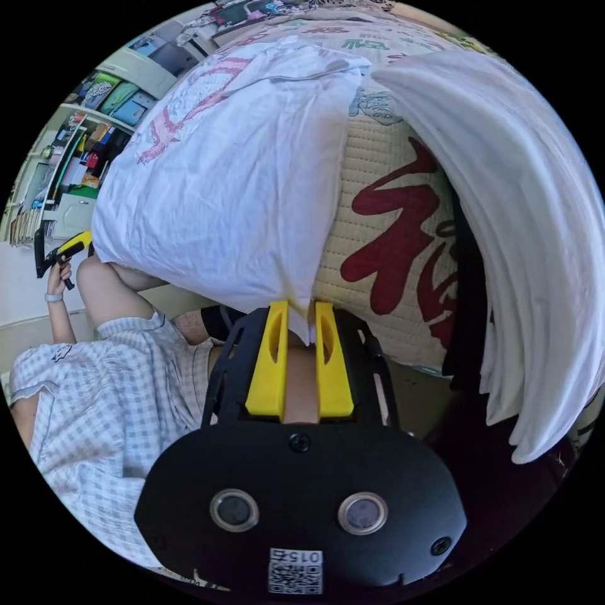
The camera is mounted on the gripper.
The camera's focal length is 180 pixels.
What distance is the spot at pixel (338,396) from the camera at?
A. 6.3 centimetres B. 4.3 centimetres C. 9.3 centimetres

A

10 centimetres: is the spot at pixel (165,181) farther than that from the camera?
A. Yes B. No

A

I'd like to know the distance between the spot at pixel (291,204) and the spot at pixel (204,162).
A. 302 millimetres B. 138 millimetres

B

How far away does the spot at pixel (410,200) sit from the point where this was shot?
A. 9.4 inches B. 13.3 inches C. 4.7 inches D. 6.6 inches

C

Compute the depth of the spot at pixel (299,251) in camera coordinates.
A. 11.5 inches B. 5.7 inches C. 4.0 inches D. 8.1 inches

B

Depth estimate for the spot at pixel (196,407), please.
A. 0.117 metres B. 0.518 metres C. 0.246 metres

C

